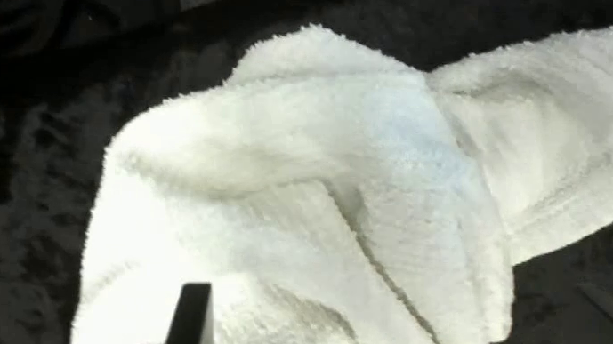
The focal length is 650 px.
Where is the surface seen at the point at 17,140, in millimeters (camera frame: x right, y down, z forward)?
(-122, -13, 269)

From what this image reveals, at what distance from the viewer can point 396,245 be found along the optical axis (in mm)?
212

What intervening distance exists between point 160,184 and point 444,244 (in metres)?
0.10

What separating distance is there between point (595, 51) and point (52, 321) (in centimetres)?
24.9

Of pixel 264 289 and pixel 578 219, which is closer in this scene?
pixel 264 289

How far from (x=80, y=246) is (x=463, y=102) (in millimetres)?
171

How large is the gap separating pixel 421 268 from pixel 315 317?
0.127 ft

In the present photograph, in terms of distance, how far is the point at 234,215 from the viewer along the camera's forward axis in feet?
0.70

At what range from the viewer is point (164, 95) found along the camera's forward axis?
0.847ft

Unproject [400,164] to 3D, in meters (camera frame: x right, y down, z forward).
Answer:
(0.029, -0.002, 0.207)

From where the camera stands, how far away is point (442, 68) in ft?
0.78

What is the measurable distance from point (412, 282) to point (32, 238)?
0.556 ft

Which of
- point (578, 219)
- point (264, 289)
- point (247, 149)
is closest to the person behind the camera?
point (264, 289)

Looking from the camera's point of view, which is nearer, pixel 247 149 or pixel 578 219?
pixel 247 149

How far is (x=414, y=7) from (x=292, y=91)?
6.2cm

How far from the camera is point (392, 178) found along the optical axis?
0.681 feet

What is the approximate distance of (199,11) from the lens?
26.1 centimetres

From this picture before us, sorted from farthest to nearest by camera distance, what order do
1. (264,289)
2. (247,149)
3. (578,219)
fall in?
(578,219) > (247,149) > (264,289)

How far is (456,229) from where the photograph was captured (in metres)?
0.21

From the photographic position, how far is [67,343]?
297mm

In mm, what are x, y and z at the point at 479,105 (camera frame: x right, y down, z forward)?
(59, -23, 232)

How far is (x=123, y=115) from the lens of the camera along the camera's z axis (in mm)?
262
